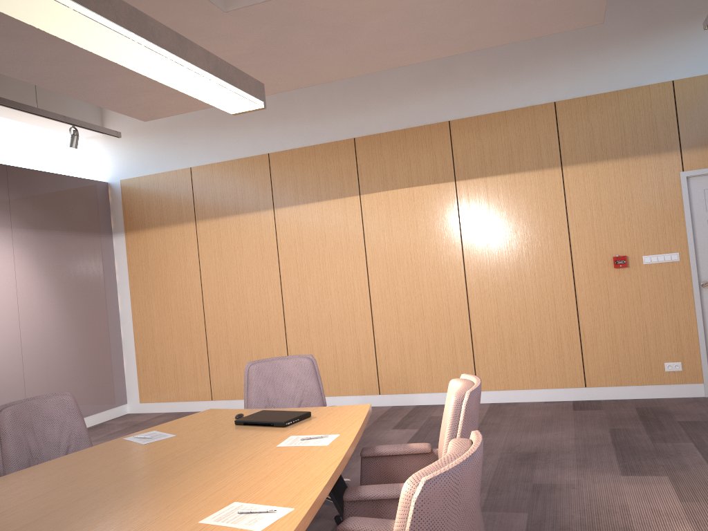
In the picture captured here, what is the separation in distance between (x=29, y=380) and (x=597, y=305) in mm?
6000

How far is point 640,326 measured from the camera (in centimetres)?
600

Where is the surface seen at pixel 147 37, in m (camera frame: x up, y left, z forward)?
(0.89, 0.81, 2.40)

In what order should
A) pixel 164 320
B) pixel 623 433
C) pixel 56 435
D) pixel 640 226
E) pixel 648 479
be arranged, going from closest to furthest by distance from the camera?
pixel 56 435 → pixel 648 479 → pixel 623 433 → pixel 640 226 → pixel 164 320

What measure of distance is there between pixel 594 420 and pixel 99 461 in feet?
14.0

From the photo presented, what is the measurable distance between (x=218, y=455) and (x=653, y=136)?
17.3ft

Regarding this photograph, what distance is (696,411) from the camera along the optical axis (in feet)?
17.6

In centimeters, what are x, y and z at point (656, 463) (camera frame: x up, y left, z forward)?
(-133, -203, 411)

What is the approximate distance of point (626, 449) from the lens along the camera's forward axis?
14.7ft

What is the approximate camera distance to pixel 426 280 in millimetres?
6685

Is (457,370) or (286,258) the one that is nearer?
(457,370)

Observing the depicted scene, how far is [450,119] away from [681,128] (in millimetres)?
2235

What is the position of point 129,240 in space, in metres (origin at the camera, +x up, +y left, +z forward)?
(0.33, 2.91, 7.96)

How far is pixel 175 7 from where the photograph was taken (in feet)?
11.6

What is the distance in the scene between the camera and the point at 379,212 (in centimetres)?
686

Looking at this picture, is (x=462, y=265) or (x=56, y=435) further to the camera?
(x=462, y=265)

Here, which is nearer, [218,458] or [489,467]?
[218,458]

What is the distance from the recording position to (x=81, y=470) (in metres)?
2.52

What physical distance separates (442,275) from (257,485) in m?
4.76

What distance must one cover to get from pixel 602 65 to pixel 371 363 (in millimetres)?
3921

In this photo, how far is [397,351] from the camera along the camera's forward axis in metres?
6.80

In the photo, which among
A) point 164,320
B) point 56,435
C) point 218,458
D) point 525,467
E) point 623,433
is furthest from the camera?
point 164,320

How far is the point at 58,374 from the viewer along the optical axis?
22.9ft
